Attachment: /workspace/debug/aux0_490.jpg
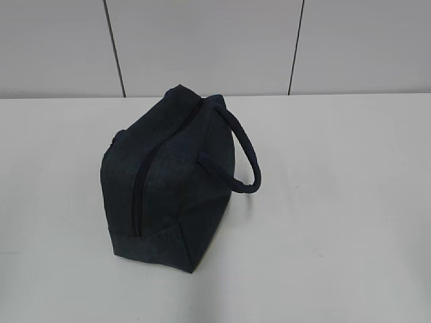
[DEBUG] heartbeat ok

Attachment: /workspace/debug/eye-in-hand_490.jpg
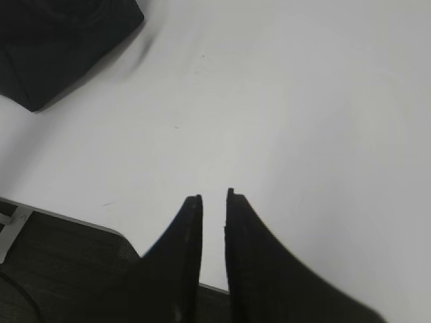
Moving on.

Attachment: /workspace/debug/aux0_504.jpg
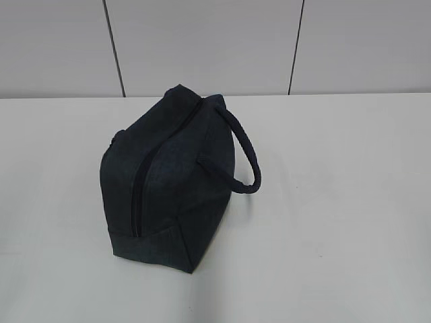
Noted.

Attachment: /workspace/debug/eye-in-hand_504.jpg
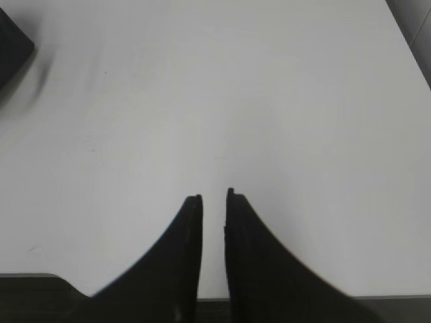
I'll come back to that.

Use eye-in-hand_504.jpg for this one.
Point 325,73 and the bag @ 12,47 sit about 41.8 cm from each other.
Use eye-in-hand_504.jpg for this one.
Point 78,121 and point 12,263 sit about 17.9 cm from each other.
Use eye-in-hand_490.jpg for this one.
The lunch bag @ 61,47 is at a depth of 40.4 cm.
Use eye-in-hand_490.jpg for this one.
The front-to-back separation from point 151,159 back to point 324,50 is 8.0 cm.
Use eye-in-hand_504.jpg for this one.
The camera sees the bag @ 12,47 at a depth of 43.5 cm.
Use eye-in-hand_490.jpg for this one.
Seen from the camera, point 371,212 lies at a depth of 33.4 cm.
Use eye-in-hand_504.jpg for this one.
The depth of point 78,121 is 42.4 cm.
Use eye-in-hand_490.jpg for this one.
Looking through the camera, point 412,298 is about 28.8 cm away.
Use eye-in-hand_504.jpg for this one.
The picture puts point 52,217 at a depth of 35.1 cm.
